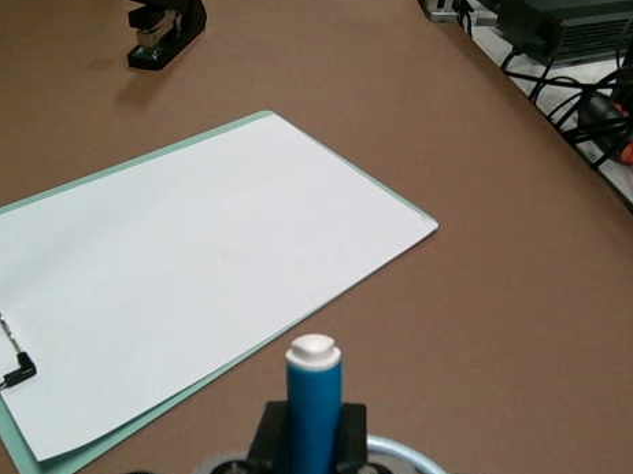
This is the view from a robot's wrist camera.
Between the blue marker seen at 318,428 and pixel 180,414, how far is it, in centimeters?
Answer: 16.8 cm
Between pixel 502,434 and pixel 441,387, how far is it, in centimeters?
Answer: 4.2 cm
Between pixel 556,139 and pixel 311,397, how far is it, in centimeters?
Answer: 46.8 cm
Between pixel 429,80 and pixel 396,171, how far is it, in centimeters?
Answer: 19.1 cm
Determine whether pixel 429,80 or the blue marker seen at 318,428 is closer to the camera.
Answer: The blue marker seen at 318,428
Quick one: depth of pixel 311,397, in centimeters?
Answer: 14.3 cm
